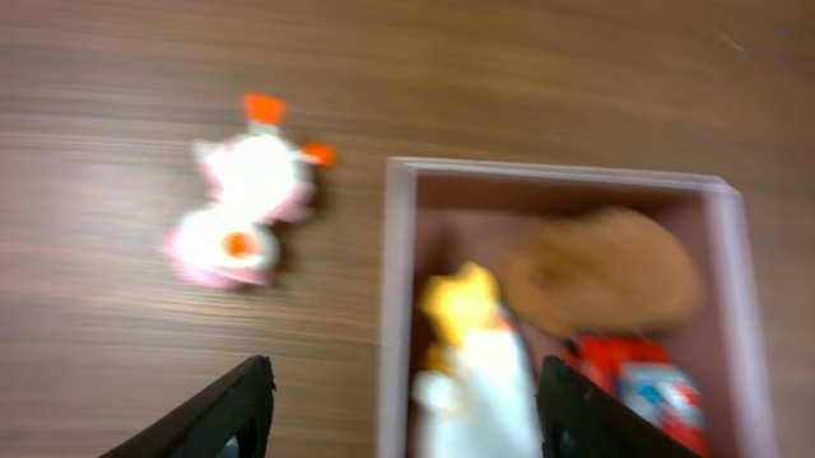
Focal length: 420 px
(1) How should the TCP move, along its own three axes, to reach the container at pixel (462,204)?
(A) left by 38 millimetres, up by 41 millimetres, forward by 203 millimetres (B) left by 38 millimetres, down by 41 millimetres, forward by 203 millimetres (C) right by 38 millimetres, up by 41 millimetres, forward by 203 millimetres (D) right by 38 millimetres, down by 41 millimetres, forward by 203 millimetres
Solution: (D)
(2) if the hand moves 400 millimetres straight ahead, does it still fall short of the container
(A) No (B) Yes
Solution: (A)
